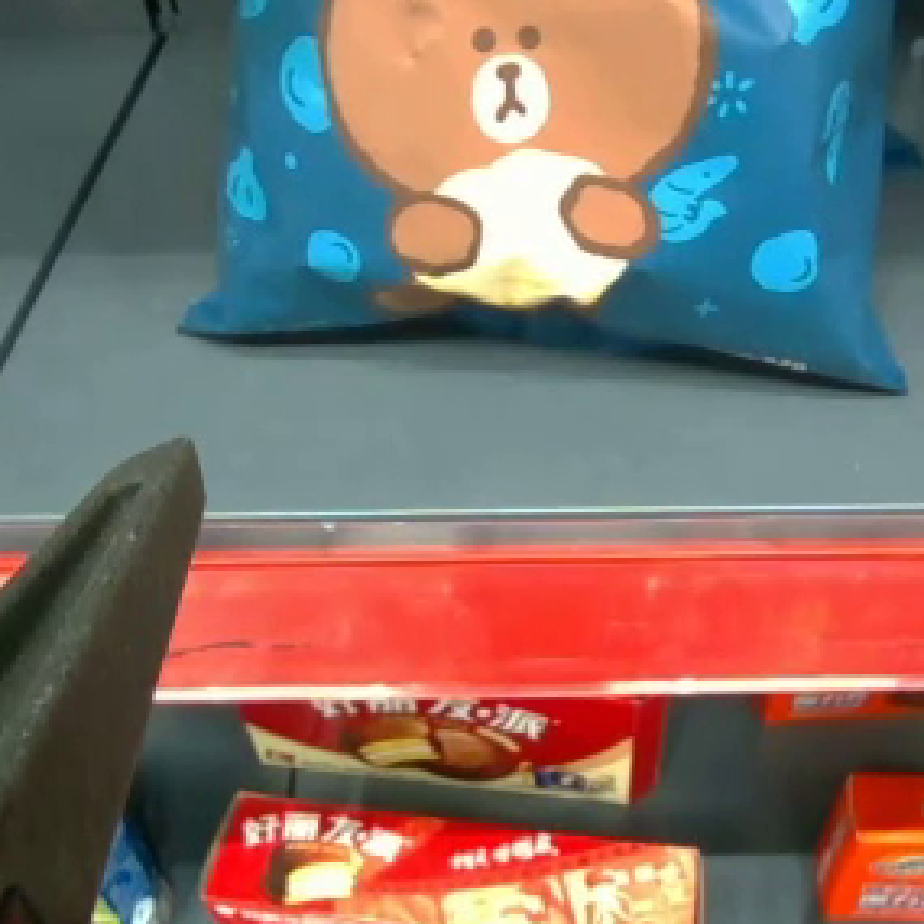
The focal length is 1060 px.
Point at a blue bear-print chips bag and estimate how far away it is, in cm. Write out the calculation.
Position in the image: (556, 128)
Opposite edges: (225, 158), (880, 158)
Size in pixels = 880 − 225 = 655 px
Actual size ≈ 16.7 cm
Distance = focal length × actual size / size in pixels = 1060 × 16.7 / 655 = 27.0 cm
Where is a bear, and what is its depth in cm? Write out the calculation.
Position in the image: (520, 40)
Opposite edges: (335, 119), (698, 119)
Size in pixels = 698 − 335 = 363 px
Actual size ≈ 8.6 cm
Distance = focal length × actual size / size in pixels = 1060 × 8.6 / 363 = 25.1 cm
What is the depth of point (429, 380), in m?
0.299
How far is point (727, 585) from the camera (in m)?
0.273
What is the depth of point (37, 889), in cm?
7.9
